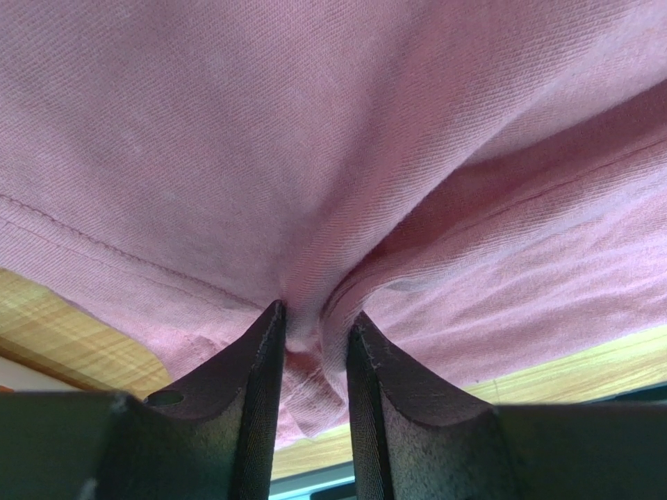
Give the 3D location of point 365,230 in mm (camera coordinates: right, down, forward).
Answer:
(8, -5, 118)

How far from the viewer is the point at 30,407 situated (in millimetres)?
31

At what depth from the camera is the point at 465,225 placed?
0.127 meters

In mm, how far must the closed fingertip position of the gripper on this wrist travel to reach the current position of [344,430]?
141

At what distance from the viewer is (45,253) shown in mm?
113

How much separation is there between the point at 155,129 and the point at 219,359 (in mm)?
51

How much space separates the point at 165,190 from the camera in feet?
0.357

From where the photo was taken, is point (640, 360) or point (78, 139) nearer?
point (78, 139)

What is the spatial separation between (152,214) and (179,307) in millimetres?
38

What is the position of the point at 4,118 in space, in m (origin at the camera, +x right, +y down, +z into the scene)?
(-0.067, -0.027, 0.088)

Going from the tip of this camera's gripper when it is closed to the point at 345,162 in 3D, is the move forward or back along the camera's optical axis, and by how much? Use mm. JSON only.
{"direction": "back", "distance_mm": 39}

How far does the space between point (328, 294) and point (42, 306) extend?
9.6 cm

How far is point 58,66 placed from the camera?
0.083 m

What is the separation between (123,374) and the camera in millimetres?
184

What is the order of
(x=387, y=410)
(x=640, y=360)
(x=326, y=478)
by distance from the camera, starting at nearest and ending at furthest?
(x=387, y=410)
(x=640, y=360)
(x=326, y=478)

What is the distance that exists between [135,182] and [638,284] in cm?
17.3

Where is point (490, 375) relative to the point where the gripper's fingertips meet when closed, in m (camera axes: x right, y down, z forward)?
(0.075, 0.034, 0.050)

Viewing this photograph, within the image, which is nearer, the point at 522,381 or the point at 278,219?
the point at 278,219

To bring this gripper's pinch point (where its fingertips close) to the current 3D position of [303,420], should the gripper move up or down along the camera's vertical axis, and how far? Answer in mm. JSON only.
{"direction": "down", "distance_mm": 49}

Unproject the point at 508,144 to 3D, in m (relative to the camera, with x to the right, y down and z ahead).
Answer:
(0.046, -0.028, 0.120)

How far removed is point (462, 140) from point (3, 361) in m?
0.162

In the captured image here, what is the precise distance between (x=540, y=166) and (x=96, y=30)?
10.9 centimetres

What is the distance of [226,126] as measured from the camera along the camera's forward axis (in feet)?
0.323

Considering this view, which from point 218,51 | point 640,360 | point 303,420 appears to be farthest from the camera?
point 640,360

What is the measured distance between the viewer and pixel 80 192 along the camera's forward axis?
4.13 inches

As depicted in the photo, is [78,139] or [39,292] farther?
[39,292]

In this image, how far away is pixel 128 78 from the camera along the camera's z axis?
0.287 ft
